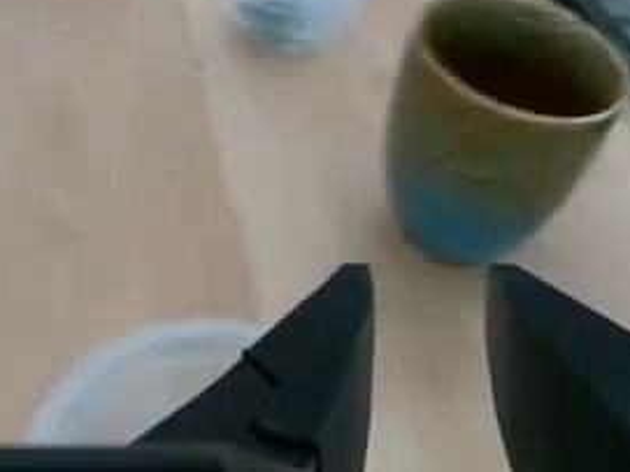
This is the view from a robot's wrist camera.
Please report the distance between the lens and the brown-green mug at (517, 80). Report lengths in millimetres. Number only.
387

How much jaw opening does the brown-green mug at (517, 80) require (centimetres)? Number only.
8.9

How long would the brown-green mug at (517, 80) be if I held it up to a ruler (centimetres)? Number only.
13.3

